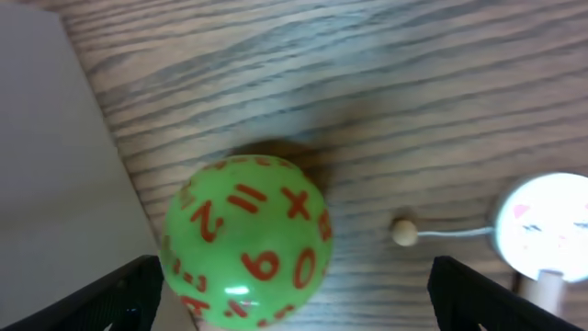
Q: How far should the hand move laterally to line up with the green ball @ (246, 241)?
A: 13 millimeters left.
